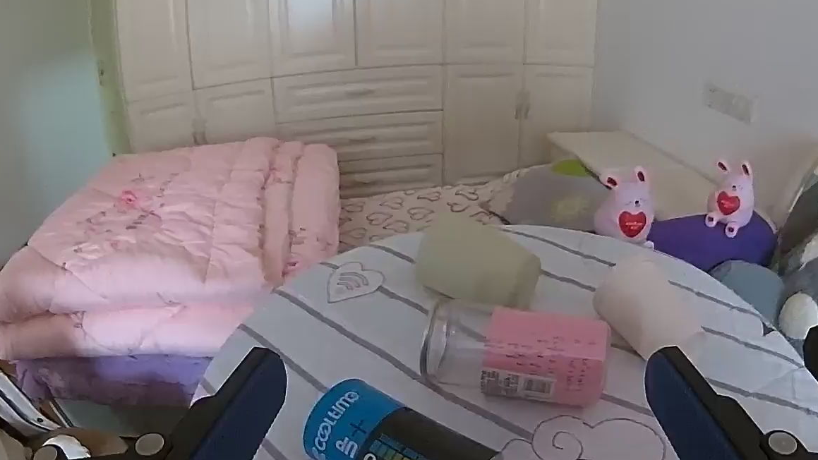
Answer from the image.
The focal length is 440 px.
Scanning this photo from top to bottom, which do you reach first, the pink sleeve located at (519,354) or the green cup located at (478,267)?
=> The green cup
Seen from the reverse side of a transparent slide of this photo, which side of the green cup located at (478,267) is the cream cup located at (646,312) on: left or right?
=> Left
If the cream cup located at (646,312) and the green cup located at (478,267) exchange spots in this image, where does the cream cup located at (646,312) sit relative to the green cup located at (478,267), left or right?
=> Left
